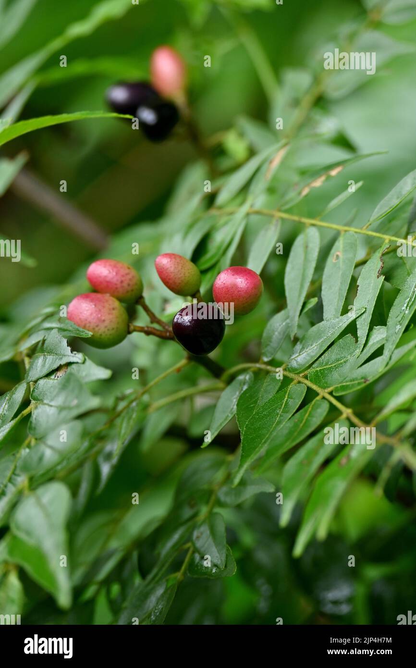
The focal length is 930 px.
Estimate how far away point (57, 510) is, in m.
0.15
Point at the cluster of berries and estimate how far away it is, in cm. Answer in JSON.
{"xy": [177, 281], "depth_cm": 18.0}
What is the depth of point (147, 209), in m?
0.39
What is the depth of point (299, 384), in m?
0.17
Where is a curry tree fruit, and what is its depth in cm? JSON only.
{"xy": [99, 318], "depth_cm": 17.9}
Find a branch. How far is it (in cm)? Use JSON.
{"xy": [59, 209], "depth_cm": 30.6}
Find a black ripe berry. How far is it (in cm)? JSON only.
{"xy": [130, 96], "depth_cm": 24.7}
